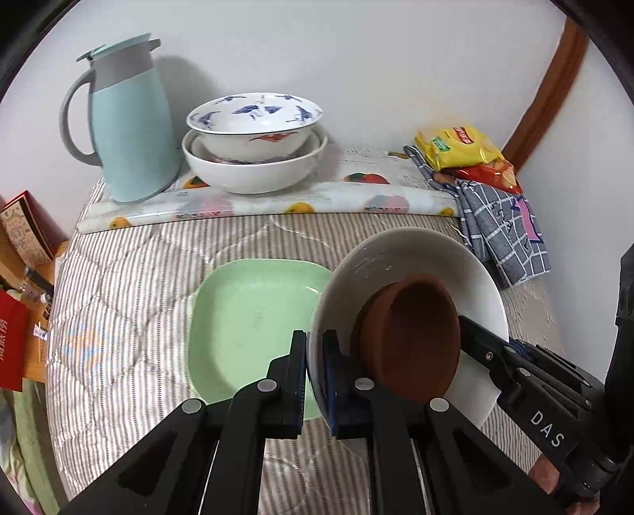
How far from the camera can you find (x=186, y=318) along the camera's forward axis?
226mm

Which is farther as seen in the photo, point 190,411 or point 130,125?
point 130,125

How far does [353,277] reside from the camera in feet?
0.392

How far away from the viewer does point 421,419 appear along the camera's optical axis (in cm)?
6.3

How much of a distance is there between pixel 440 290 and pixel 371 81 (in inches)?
16.03

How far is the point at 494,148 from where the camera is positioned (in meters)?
0.352

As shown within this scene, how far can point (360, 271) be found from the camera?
12.3 centimetres

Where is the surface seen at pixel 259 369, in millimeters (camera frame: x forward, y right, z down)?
(207, -49, 85)

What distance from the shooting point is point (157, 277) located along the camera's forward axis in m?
0.240

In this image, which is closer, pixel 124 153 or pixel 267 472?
pixel 267 472

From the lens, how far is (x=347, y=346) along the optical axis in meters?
0.121

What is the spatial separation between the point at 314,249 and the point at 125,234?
25.9cm

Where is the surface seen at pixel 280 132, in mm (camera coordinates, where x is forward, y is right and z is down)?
(226, -34, -152)

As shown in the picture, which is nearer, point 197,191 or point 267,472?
point 267,472

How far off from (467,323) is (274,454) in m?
0.194

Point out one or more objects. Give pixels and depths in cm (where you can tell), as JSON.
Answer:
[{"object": "brown dish", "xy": [416, 337], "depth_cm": 12.8}, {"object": "fruit-print mat", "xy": [277, 202], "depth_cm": 29.3}, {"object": "checked cloth", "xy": [495, 222], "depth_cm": 29.8}, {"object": "pale blue jug", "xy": [127, 123]}, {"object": "green square plate", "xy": [246, 321], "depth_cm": 22.5}]

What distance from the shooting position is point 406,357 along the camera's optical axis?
0.407ft

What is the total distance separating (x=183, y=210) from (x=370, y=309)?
0.262 m
